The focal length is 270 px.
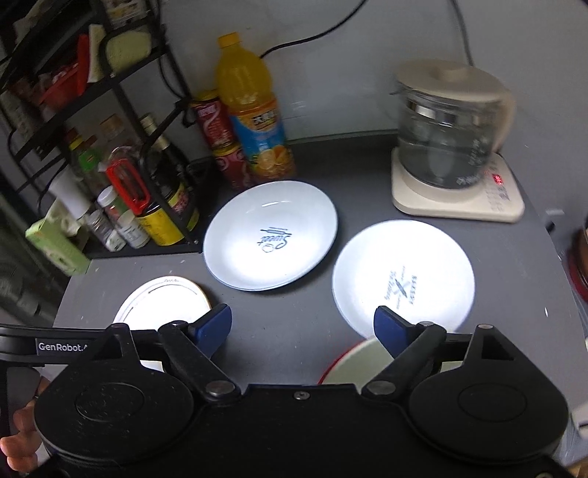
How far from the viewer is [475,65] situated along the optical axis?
12.74 inches

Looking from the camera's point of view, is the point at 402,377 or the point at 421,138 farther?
the point at 421,138

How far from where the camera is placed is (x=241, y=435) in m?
0.042

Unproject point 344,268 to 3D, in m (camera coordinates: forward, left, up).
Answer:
(0.332, -0.053, -0.031)

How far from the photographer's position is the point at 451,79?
0.823ft

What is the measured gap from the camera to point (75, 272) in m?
0.483

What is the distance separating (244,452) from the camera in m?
0.038

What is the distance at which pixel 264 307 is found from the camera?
353 millimetres

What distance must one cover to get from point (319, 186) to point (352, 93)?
0.176 metres

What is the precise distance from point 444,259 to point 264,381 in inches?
10.53

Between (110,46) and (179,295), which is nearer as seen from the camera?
(110,46)

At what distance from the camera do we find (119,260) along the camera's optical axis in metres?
0.485

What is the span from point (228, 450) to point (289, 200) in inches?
16.21

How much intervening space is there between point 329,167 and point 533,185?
21.59 inches

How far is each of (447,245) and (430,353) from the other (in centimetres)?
28.5

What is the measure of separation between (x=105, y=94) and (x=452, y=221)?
68.4 cm

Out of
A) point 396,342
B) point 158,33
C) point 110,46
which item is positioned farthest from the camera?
point 158,33

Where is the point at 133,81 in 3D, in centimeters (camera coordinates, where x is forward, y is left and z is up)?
(38.0, 32.0, 30.5)

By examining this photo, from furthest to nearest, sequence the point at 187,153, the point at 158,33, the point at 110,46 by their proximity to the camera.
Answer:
the point at 187,153 → the point at 158,33 → the point at 110,46

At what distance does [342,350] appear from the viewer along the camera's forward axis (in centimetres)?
29.7

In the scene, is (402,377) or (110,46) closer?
(402,377)

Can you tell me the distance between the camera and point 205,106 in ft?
1.254

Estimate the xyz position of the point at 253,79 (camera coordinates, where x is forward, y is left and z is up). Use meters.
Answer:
(0.330, 0.068, 0.227)
